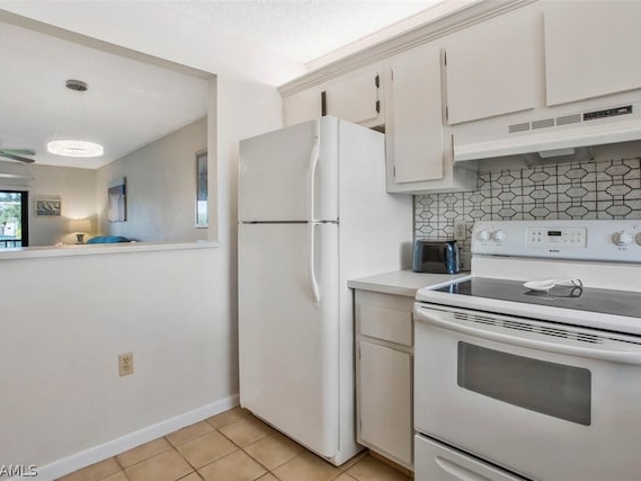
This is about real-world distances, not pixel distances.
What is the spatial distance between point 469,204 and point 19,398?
2.29m

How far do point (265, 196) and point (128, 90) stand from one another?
6.72 ft

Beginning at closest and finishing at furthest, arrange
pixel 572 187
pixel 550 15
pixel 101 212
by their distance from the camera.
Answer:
pixel 550 15 < pixel 572 187 < pixel 101 212

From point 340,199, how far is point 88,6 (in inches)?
59.4

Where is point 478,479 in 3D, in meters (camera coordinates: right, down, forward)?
(0.53, 0.81, 1.24)

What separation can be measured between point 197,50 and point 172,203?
2.42 meters

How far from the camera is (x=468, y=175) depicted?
184 centimetres

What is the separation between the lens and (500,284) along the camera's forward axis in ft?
4.99

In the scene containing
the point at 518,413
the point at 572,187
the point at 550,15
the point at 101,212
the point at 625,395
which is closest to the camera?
the point at 625,395

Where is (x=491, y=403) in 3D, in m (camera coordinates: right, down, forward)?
(0.55, 0.53, 1.19)

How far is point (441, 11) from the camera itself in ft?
6.81

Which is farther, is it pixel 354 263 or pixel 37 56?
pixel 37 56

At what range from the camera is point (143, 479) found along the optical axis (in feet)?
5.29

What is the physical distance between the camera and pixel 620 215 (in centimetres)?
154

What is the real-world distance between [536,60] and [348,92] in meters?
0.97

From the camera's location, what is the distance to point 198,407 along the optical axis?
2125 mm

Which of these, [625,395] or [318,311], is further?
[318,311]

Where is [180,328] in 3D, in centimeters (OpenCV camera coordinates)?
(-79, 50, 206)

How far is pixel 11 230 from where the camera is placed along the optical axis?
5926mm

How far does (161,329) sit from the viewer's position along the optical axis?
1.99 m

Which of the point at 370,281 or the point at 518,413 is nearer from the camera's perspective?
the point at 518,413

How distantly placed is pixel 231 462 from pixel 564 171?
2.05 meters

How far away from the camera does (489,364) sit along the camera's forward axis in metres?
1.21
